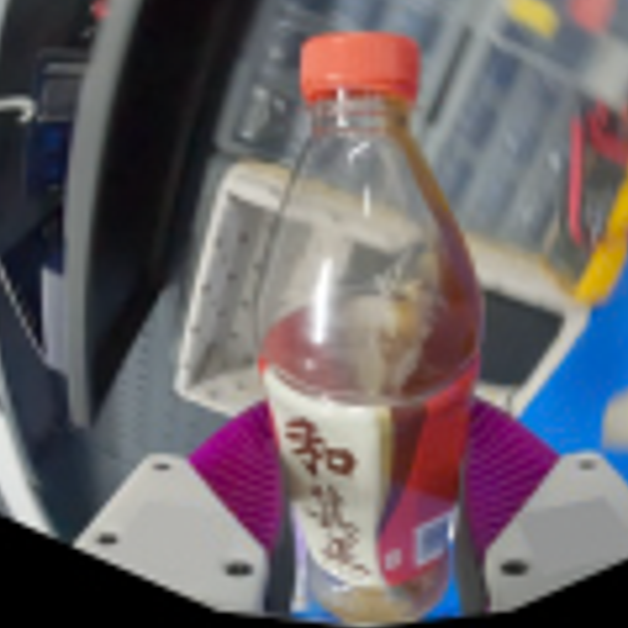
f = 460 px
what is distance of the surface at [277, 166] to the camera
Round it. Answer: That's 40 cm.
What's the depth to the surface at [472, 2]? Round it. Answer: 32 cm from the camera.
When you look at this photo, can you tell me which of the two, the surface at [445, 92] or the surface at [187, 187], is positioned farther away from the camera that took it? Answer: The farther one is the surface at [187, 187].
